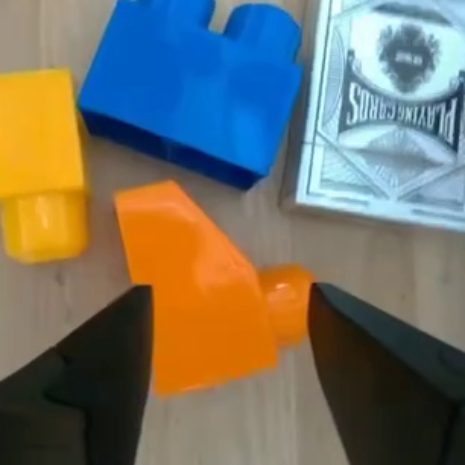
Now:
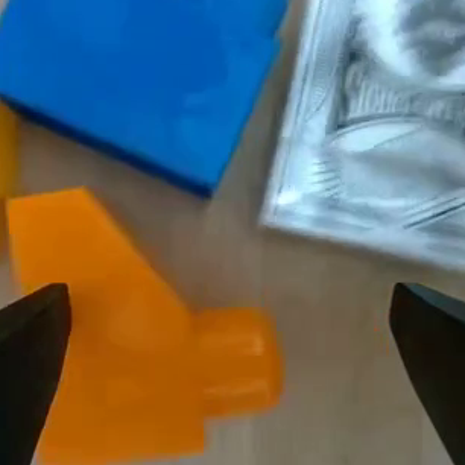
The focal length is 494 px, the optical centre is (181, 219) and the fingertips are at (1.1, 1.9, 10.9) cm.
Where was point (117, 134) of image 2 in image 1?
[194, 139]
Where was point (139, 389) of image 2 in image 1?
[227, 329]
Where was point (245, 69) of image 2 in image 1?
[282, 90]
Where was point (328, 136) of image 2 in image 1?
[338, 136]
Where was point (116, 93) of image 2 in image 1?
[189, 110]
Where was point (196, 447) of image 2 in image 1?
[269, 364]
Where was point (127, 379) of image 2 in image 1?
[218, 322]
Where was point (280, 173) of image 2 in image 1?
[305, 165]
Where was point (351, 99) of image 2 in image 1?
[353, 110]
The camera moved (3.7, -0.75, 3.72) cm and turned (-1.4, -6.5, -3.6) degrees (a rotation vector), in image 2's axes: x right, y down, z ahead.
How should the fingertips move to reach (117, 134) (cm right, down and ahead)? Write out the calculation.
Match in image 1: (194, 139)
Lens distortion: small
Without the rotation = (194, 139) rotated by (1.4, 6.5, 3.6) degrees = (256, 128)
Disparity in x = 256 - 117 = 139 px
Pixels from centre = 256 - 181 = 75 px
Depth = (focal length * move right - pixels from centre * move ahead) / disparity = (494 * 3.7 - 75 * 3.72) / 139 = (1827.8 - 279) / 139 = 1548.8 / 139 = 11.1 cm
Right of the camera = (x - centre x) * depth / focal length = (117 - 181) * 11.1 / 494 = -1.4 cm
Down from the camera = (y - centre y) * depth / focal length = (134 - 219) * 11.1 / 494 = -1.9 cm
From the fingertips = (right, down, depth) - fingertips = (-1.4, -1.9, 11.1) - (1.1, 1.9, 10.9) = (-2.5, -3.8, 0.2) cm
Between the fingers? no
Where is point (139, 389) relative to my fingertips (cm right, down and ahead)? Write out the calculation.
Match in image 1: (227, 329)
Lens distortion: small
Without the rotation = (227, 329) rotated by (1.4, 6.5, 3.6) degrees = (277, 323)
Disparity in x = 277 - 139 = 138 px
Pixels from centre = 277 - 181 = 96 px
Depth = (focal length * move right - pixels from centre * move ahead) / disparity = (494 * 3.7 - 96 * 3.72) / 138 = (1827.8 - 357.12) / 138 = 1470.68 / 138 = 10.7 cm
Right of the camera = (x - centre x) * depth / focal length = (139 - 181) * 10.7 / 494 = -0.9 cm
Down from the camera = (y - centre y) * depth / focal length = (389 - 219) * 10.7 / 494 = 3.7 cm
From the fingertips = (right, down, depth) - fingertips = (-0.9, 3.7, 10.7) - (1.1, 1.9, 10.9) = (-2.0, 1.8, -0.2) cm
Between the fingers? maybe
